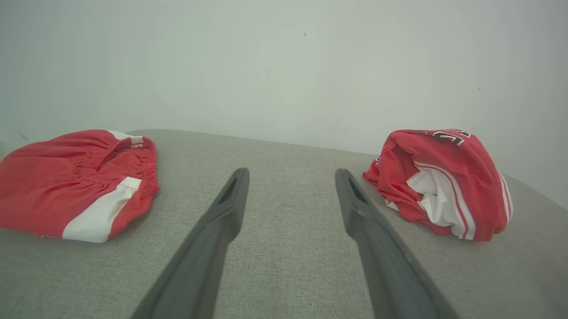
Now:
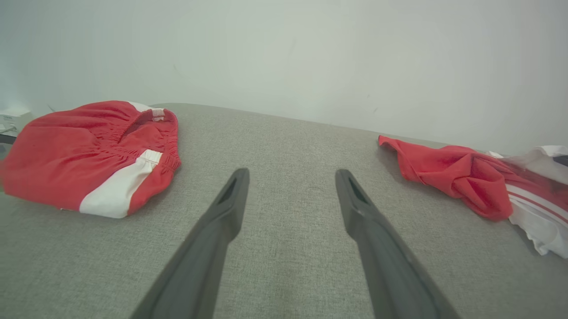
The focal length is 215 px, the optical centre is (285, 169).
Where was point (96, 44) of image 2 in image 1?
[75, 73]
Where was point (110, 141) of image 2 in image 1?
[90, 170]
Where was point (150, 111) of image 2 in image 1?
[129, 139]
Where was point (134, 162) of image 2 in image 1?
[114, 189]
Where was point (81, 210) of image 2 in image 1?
[64, 236]
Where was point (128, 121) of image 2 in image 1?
[107, 149]
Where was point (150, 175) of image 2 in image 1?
[130, 201]
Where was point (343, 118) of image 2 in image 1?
[316, 138]
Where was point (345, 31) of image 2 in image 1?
[313, 62]
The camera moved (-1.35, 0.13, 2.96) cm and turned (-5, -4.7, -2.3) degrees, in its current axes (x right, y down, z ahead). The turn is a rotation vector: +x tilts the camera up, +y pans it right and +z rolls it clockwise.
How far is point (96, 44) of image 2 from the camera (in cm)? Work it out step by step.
Same point in image 1: (75, 73)
Lens distortion: too large to triangulate
Estimated depth ≈ 57.8 cm
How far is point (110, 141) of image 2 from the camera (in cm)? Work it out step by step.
Same point in image 1: (90, 170)
Lens distortion: too large to triangulate
Estimated depth ≈ 28.0 cm
